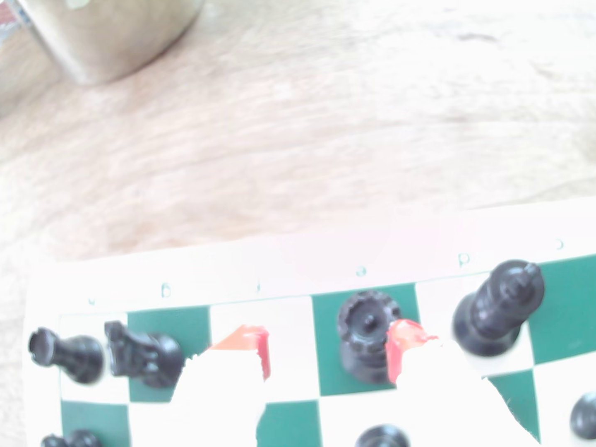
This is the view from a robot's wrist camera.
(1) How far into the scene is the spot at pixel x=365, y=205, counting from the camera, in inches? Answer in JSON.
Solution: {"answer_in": 7.5}
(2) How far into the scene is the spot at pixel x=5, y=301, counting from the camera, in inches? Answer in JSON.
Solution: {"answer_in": 8.1}
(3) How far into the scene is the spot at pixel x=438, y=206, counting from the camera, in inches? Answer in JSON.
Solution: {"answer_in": 7.3}
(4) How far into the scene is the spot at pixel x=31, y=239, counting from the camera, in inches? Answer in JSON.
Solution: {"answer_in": 8.5}
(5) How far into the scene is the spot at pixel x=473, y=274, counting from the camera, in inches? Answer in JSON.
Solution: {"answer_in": 6.8}
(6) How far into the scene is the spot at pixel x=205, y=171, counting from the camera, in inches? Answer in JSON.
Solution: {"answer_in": 8.3}
